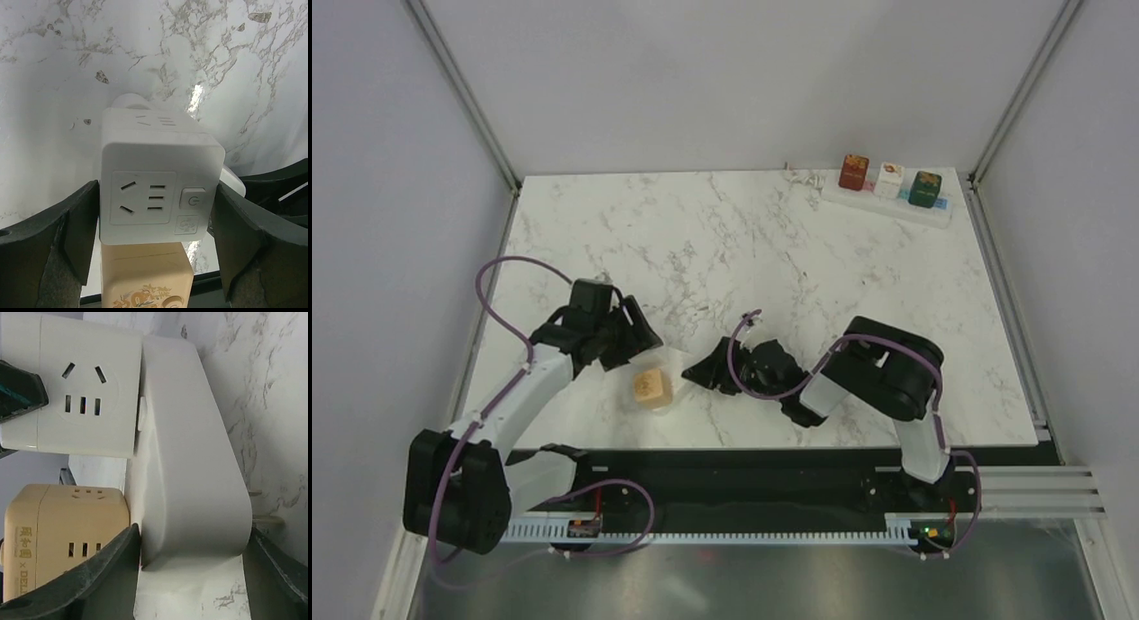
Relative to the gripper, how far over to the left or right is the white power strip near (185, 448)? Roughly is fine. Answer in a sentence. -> I need to move sideways to line up with the white power strip near (185, 448), and the move is 2 mm left.
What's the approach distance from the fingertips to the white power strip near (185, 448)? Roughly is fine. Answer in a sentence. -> In the pointing direction, the distance still to close between the jaws and the white power strip near (185, 448) is 13 mm.
